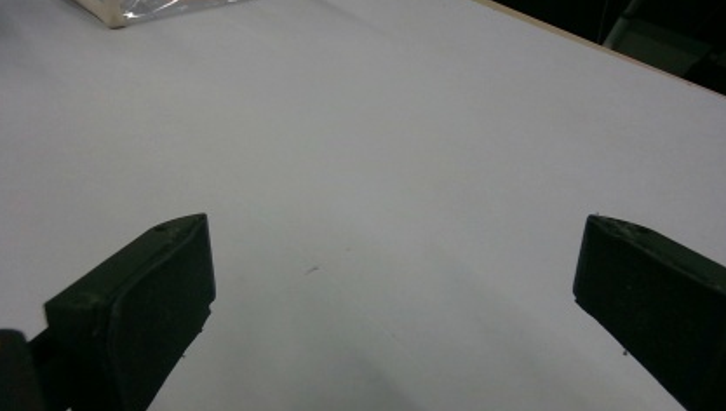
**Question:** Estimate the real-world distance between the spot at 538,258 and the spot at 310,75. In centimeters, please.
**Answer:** Somewhere around 18.9 cm.

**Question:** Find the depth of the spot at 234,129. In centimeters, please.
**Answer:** 21.4 cm, roughly.

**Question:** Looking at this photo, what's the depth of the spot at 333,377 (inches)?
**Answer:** That's 5.2 in.

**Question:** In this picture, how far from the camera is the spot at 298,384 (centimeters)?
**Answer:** It's about 12.8 cm away.

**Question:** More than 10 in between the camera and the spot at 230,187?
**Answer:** no

